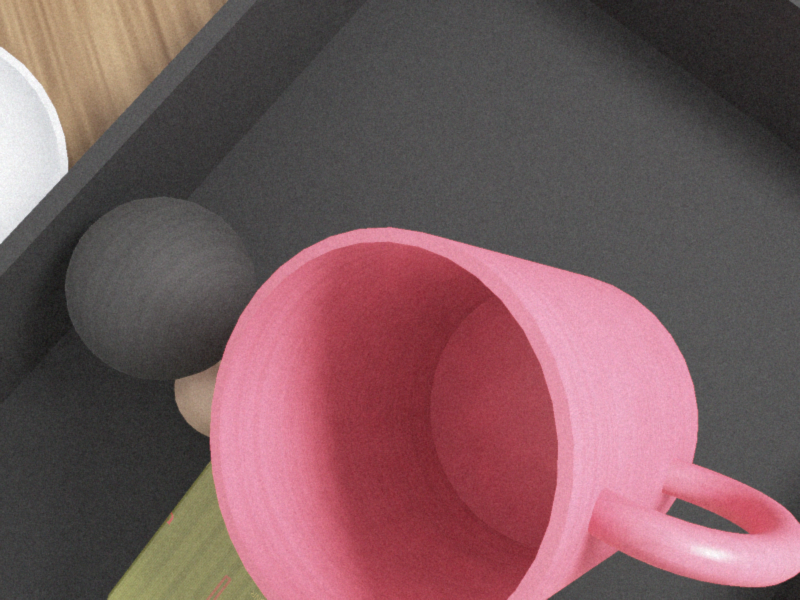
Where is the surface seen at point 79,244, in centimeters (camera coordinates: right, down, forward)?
(-10.4, -1.8, 26.3)

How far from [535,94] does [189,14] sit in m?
0.158

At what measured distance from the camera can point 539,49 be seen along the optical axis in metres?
0.356

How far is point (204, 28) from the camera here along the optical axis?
0.921 ft

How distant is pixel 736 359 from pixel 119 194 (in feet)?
0.822

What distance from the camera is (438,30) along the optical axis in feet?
1.175

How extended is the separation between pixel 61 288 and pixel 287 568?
0.167 metres

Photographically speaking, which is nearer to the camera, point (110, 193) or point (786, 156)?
point (110, 193)

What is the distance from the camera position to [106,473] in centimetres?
32.5

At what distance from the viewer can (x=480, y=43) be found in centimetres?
35.7

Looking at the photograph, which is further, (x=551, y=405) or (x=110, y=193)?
(x=110, y=193)

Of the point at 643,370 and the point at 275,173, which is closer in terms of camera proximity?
the point at 643,370

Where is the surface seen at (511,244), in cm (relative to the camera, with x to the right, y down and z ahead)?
(4.7, -2.3, 34.1)

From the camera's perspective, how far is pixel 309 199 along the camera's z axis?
34.5 cm

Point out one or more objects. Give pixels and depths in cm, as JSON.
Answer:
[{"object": "mug", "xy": [452, 432], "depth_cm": 27.5}]

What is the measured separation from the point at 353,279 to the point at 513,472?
3.84 inches

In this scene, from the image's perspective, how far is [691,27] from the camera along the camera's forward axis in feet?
1.077

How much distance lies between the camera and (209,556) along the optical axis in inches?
9.49
